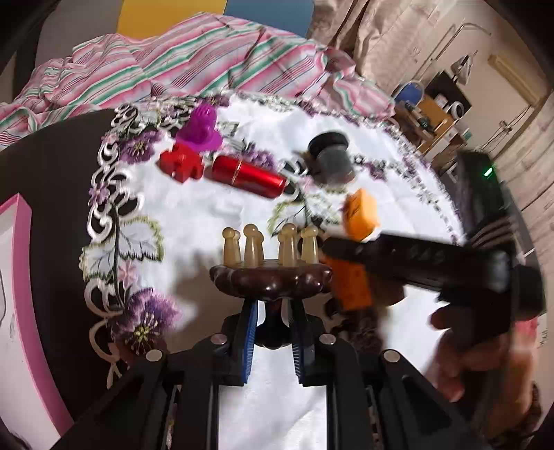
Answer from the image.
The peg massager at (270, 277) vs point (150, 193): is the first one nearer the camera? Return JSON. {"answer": true}
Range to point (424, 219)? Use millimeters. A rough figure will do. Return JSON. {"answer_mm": 327}
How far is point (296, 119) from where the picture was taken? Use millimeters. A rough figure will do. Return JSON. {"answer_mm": 314}
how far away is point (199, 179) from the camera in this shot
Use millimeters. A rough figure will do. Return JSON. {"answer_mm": 187}
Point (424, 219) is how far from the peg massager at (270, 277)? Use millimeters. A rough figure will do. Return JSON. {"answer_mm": 379}
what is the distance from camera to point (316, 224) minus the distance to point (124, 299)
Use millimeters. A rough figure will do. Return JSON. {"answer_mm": 98}
